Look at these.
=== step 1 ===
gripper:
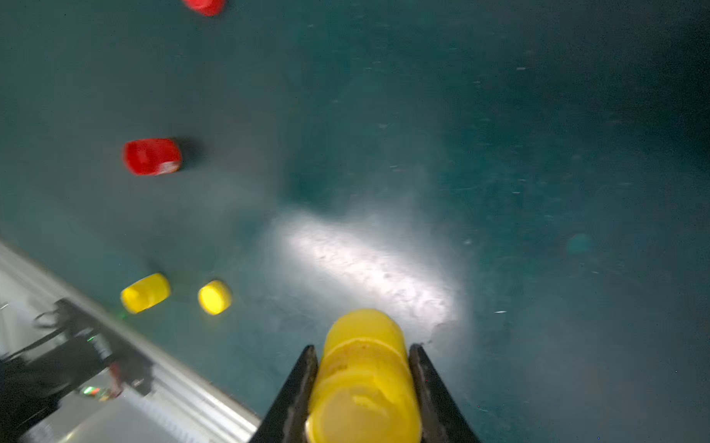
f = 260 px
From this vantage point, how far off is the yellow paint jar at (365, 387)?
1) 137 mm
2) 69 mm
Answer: 2
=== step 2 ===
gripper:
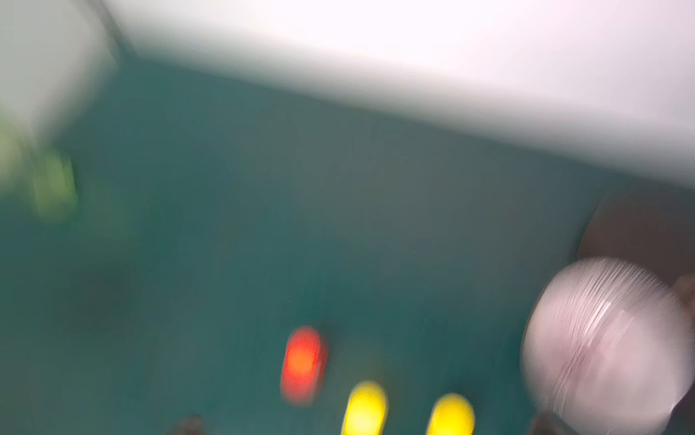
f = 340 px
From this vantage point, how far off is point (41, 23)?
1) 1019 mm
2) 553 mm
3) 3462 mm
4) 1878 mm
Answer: 2
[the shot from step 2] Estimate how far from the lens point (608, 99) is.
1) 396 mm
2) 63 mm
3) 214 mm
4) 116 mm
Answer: 1
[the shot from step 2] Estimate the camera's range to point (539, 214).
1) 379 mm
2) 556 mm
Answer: 1
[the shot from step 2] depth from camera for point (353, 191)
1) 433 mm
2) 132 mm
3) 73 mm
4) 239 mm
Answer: 1
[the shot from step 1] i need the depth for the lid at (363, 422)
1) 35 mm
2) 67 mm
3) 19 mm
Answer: 2
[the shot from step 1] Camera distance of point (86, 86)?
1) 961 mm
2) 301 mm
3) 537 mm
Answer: 2
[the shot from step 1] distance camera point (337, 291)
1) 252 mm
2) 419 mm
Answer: 1
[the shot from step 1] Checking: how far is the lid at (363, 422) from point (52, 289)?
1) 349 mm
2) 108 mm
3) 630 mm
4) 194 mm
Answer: 3
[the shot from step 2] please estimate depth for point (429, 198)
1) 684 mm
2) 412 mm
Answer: 2
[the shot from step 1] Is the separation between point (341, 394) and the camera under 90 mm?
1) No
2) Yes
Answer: 2
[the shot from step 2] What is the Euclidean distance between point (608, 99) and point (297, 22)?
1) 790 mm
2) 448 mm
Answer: 2
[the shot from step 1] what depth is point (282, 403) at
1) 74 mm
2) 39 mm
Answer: 1
